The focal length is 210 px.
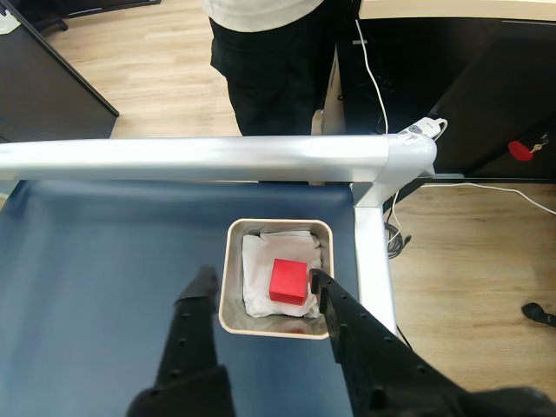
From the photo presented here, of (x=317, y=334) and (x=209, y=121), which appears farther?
(x=209, y=121)

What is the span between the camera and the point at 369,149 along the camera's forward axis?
14.8 cm

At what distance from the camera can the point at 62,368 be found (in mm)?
212

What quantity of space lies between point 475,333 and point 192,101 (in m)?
1.804

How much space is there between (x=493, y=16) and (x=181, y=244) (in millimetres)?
604

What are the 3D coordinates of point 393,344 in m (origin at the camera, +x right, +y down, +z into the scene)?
(0.041, 0.046, 0.072)

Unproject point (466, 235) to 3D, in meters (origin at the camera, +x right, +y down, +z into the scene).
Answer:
(0.852, 0.120, 0.929)

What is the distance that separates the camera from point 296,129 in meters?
0.536

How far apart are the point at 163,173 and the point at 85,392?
22.9cm

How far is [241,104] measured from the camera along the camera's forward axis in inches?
19.32

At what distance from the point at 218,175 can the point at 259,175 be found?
0.110 feet

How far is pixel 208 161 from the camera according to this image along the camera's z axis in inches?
6.40

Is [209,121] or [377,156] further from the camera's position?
[209,121]

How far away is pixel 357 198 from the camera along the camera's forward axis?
0.226 m

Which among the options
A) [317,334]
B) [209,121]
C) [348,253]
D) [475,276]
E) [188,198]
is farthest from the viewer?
[209,121]

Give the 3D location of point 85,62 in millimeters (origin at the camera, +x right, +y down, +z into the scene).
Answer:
(-1378, -1083, 1552)

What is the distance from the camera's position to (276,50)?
1.236 ft

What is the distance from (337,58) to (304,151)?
0.752m

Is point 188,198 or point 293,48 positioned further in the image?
point 293,48

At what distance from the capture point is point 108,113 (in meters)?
1.250

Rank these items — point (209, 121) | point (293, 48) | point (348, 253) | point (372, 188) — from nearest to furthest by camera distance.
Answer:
point (372, 188), point (348, 253), point (293, 48), point (209, 121)

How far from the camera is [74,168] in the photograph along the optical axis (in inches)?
7.27

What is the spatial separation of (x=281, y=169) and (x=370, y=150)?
2.49 inches
